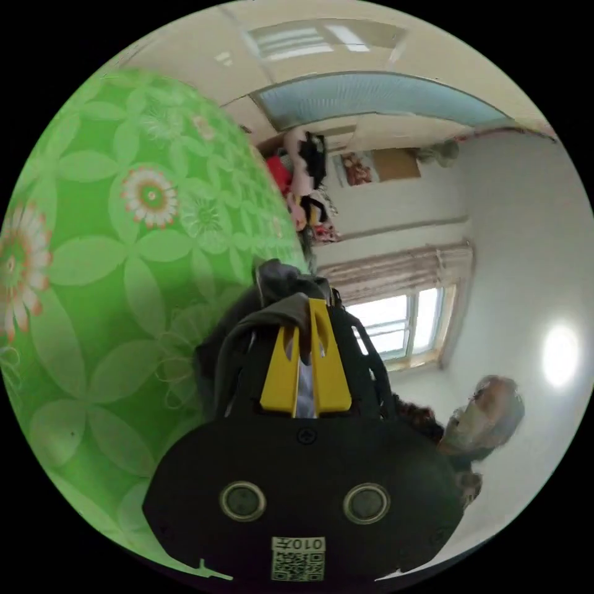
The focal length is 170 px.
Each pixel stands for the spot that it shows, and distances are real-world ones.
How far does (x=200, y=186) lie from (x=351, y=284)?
1.874 meters

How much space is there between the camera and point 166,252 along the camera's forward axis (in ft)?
0.497

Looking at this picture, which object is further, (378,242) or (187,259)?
(378,242)

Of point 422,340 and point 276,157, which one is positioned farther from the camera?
point 422,340

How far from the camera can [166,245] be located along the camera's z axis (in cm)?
15.1

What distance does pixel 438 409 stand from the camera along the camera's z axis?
212.5 cm

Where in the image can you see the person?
[489, 414]

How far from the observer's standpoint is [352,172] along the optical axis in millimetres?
1574

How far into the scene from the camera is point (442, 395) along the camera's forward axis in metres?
2.303

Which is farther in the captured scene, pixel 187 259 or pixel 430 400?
pixel 430 400

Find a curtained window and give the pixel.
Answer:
(396,322)

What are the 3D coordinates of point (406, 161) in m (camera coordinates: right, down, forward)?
(1.245, -1.624, 1.366)

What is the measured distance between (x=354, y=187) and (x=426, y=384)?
11.775ft

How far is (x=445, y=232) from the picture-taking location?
163.5cm

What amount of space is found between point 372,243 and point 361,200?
52.0 centimetres

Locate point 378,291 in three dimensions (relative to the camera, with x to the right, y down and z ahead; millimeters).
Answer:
(1001, -147, 2042)

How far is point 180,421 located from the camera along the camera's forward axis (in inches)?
4.85

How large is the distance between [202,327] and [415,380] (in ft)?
12.815

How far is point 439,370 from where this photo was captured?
8.980ft
